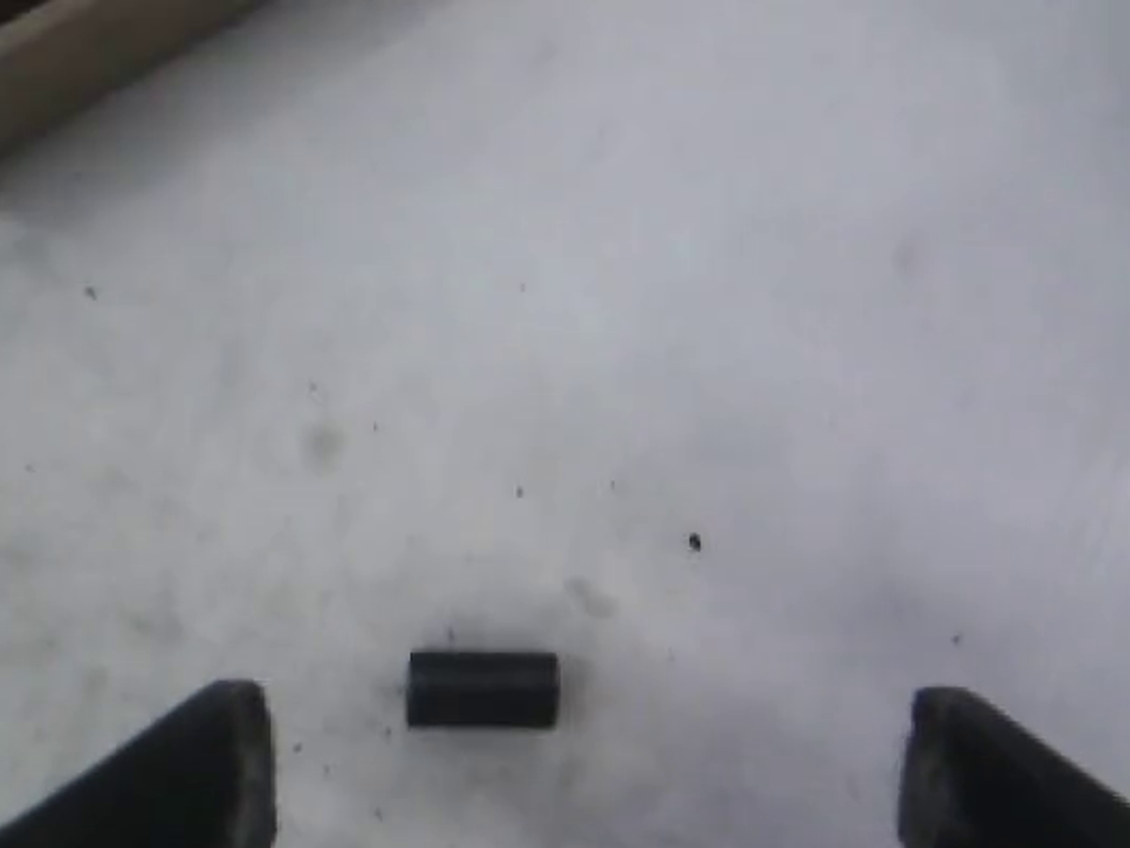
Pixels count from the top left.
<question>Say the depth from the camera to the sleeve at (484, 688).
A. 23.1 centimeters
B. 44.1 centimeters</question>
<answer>A. 23.1 centimeters</answer>
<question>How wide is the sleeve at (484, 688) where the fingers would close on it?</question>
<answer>1.7 centimeters</answer>
